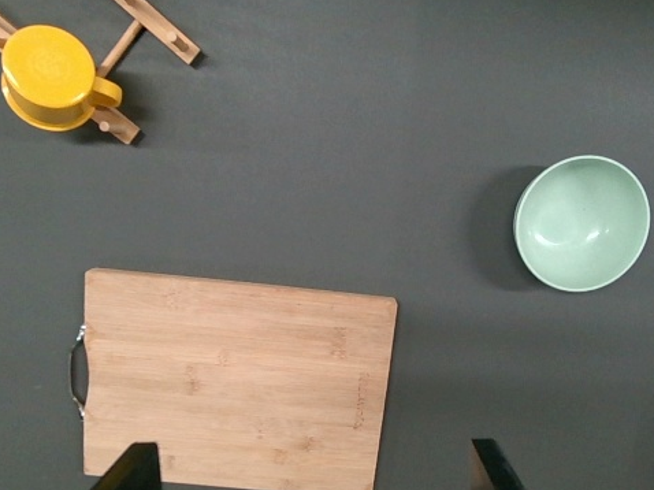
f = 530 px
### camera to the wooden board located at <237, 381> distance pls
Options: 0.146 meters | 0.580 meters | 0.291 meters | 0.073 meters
0.580 meters

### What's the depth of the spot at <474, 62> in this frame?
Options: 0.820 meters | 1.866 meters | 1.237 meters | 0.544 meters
0.544 meters

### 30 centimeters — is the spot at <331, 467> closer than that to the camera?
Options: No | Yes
No

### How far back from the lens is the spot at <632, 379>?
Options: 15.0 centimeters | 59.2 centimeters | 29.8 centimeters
59.2 centimeters

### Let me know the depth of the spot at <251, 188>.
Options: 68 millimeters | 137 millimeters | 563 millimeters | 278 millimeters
563 millimeters

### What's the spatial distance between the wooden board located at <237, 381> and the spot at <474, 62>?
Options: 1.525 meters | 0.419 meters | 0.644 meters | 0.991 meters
0.419 meters

